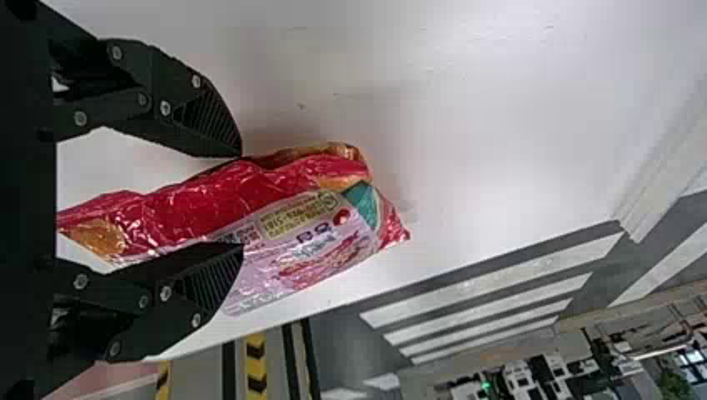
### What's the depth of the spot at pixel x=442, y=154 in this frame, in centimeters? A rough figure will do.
32

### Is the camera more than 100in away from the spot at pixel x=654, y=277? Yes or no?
yes

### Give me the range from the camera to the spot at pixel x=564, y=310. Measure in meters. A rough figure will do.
4.97

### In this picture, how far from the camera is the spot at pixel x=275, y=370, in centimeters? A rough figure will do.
235

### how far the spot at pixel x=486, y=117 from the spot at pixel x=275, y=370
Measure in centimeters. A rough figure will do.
246

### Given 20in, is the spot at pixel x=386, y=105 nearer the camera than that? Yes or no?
yes

